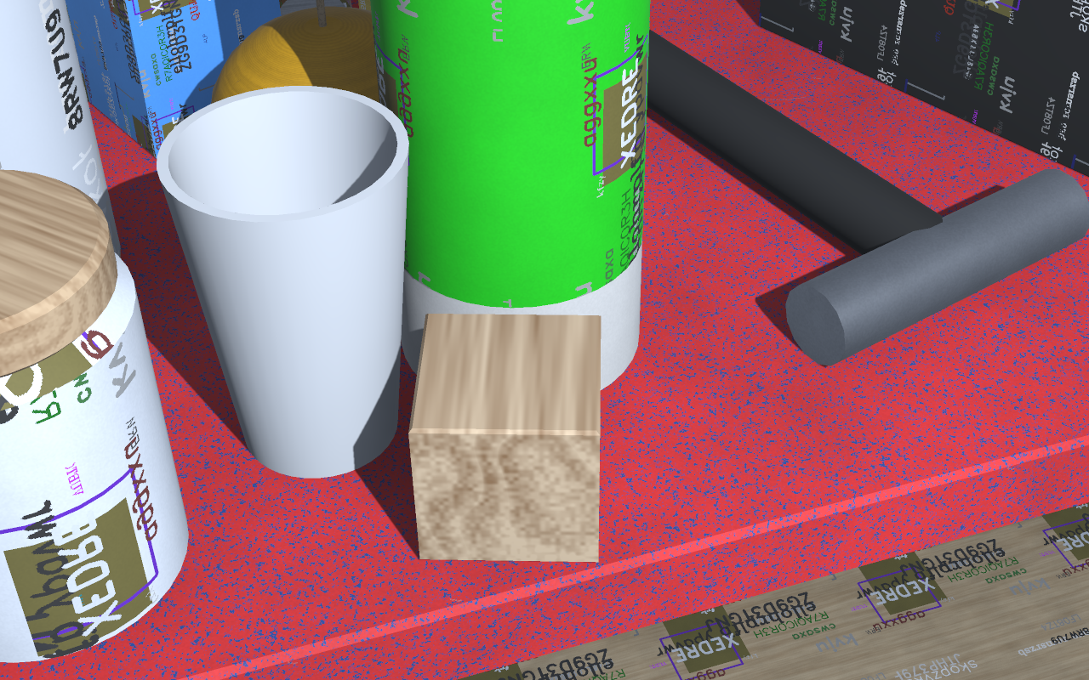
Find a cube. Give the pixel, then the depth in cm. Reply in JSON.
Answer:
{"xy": [507, 438], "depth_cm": 40.4}

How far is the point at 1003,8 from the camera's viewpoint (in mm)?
569

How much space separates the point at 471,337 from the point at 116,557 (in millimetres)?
109

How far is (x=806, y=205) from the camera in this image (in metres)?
0.542

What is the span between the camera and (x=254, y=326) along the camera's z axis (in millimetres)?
418

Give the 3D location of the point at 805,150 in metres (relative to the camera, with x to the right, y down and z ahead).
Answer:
(0.089, -0.065, 0.545)

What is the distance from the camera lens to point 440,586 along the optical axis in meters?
0.428

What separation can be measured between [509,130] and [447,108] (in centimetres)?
1.7

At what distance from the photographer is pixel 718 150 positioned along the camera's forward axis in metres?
0.575

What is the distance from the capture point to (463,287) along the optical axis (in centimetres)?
45.5

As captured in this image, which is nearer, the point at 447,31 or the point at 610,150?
the point at 447,31

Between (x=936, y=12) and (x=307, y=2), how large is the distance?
242mm

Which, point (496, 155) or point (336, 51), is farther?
point (336, 51)

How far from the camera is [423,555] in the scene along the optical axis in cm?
43.3

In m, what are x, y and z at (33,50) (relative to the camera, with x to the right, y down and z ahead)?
(-0.149, -0.084, 0.464)

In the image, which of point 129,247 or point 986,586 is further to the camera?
point 986,586

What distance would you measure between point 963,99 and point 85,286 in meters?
0.365

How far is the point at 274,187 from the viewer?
0.454 meters
